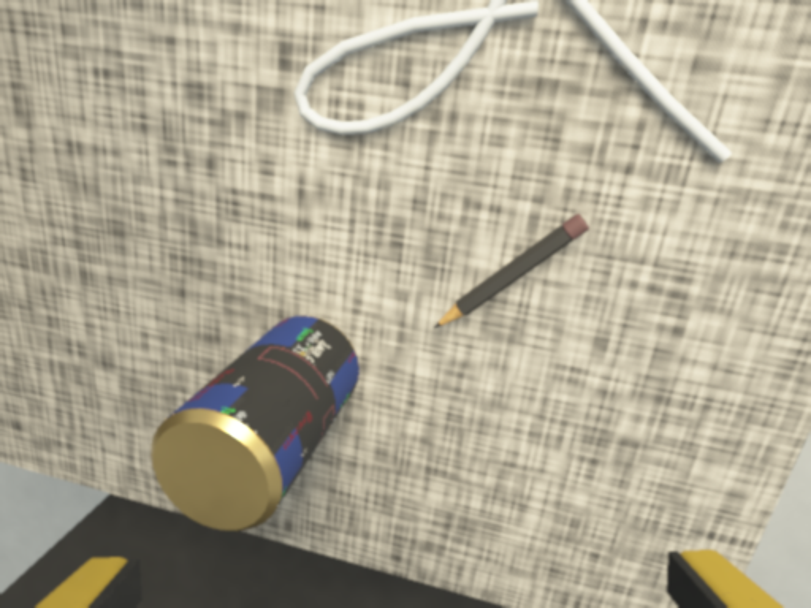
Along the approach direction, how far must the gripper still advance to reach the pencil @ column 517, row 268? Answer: Close to 19.2 centimetres.
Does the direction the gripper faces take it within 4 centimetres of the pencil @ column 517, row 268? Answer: No.
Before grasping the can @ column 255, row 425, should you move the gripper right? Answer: No.
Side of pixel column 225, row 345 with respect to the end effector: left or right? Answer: Hmm, left.
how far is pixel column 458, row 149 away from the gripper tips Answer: Close to 23.0 centimetres.
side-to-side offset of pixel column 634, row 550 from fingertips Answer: That's 14.7 centimetres to the right.
